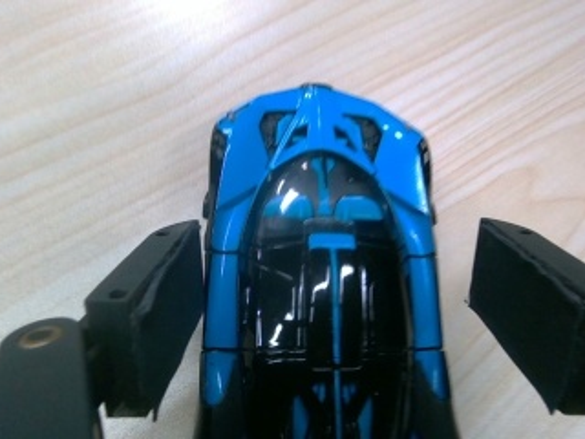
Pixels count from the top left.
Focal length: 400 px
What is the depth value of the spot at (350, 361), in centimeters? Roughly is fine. ~8 cm.
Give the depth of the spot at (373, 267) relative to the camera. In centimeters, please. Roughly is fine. ~9 cm.
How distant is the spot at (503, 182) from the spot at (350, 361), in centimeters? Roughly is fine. ~10 cm.
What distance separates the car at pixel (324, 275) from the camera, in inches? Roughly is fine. ~3 in.
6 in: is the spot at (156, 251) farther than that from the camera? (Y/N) N.
